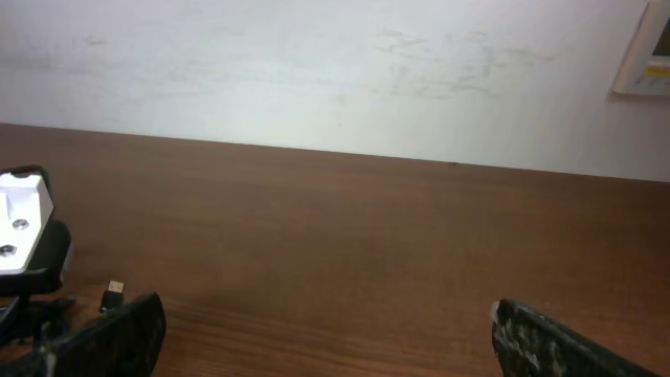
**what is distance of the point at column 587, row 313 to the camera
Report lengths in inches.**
12.4 in.

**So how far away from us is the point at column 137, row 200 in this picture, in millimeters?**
468 mm.

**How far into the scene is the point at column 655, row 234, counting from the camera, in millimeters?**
429 mm.

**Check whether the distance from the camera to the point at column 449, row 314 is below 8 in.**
No.

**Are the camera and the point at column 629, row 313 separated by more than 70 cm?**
No.

